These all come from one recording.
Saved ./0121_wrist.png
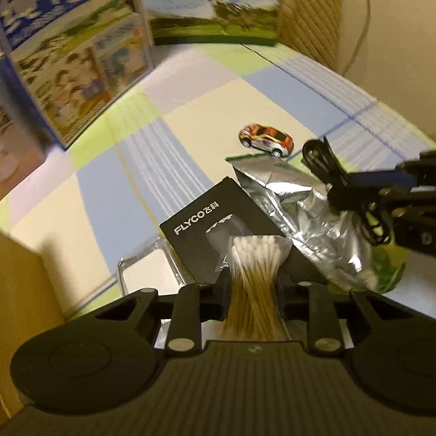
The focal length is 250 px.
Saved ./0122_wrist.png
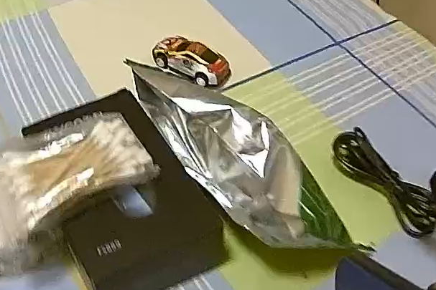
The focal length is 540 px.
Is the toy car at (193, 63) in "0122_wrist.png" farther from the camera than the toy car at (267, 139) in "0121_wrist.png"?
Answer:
Yes
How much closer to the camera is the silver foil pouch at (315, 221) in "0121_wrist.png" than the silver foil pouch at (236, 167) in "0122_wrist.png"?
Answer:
0.117 m
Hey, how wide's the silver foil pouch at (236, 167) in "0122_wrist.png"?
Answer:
About 0.061 m
